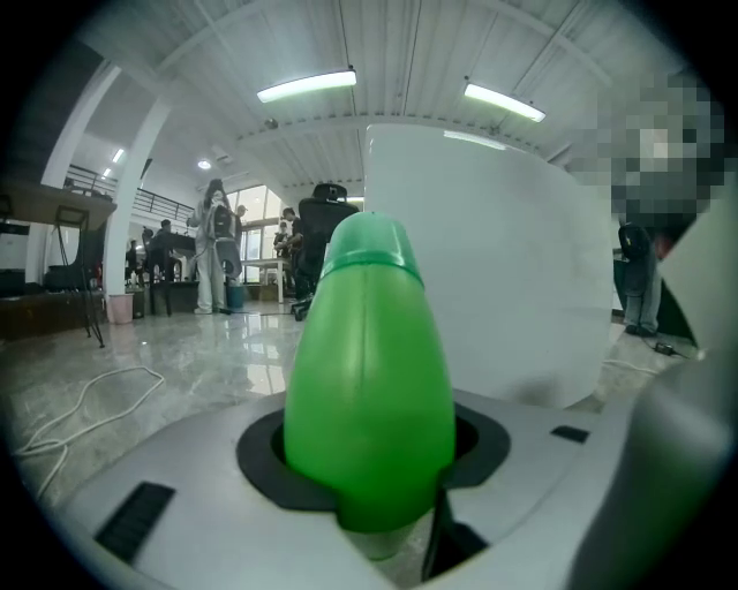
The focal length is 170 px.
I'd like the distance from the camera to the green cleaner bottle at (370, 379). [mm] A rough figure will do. 61 mm.
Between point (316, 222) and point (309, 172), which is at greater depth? Point (309, 172).
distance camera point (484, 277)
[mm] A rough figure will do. 244 mm.
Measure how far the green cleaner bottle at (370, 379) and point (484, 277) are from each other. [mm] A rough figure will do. 261 mm.
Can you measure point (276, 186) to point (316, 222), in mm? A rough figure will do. 3653 mm.
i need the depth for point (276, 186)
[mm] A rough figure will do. 3606 mm.
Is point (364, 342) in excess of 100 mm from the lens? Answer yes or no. No.
